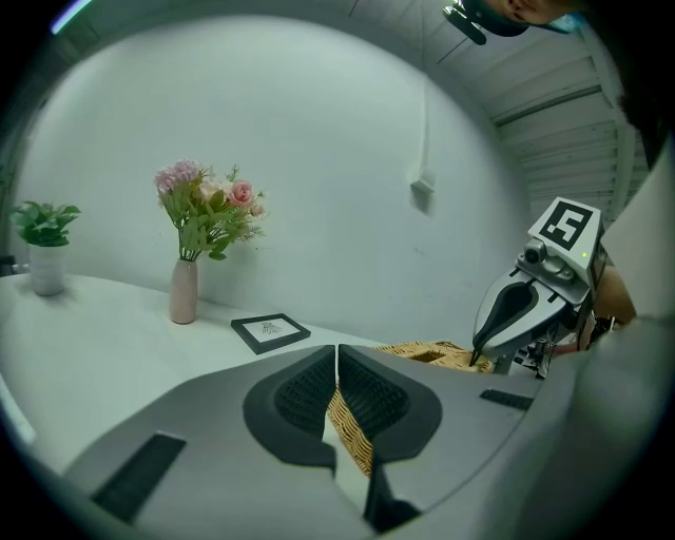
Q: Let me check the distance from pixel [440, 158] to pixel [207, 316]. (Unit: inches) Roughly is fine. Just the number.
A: 42
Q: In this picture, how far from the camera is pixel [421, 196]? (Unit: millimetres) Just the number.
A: 561
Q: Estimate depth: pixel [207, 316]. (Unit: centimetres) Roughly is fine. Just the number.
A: 31
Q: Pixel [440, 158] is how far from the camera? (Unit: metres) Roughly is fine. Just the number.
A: 0.59
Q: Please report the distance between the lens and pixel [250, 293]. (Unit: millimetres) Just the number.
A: 415
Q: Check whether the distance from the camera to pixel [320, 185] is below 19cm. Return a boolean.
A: False
